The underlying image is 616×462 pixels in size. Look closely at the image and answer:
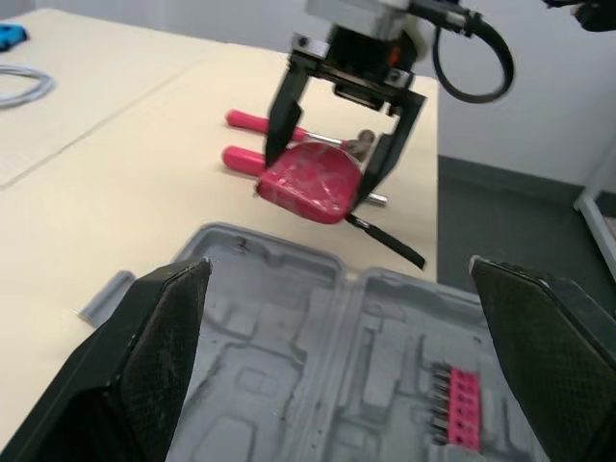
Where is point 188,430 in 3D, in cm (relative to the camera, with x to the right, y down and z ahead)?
(-6.5, 10.4, 19.7)

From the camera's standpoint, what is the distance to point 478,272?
100mm

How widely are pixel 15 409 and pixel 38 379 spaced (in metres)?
0.017

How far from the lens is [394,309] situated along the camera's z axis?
0.275 meters

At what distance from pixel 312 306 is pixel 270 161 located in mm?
101

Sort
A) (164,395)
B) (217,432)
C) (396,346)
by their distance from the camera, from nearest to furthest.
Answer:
(164,395) → (217,432) → (396,346)

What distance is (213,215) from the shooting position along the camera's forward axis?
338 millimetres

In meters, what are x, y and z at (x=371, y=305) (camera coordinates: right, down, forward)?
(0.043, 0.052, 0.273)

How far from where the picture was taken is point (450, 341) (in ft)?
0.827

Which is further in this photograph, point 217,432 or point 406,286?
point 406,286

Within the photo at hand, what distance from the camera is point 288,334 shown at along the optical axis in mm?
245

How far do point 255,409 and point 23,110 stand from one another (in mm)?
464

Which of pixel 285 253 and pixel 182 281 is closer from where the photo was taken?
pixel 182 281

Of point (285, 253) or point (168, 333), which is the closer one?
point (168, 333)

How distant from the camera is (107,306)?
0.221m

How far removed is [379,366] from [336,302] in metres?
0.050

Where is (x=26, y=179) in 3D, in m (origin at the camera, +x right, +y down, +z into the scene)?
(-0.270, -0.051, 0.351)

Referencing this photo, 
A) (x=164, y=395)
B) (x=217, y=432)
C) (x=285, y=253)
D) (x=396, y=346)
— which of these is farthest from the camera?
(x=285, y=253)

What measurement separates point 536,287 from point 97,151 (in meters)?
0.433

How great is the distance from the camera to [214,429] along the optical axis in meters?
0.199

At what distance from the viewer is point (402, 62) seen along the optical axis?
228 millimetres

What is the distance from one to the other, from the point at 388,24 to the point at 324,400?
0.649 feet

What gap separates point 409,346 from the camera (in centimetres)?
24.7
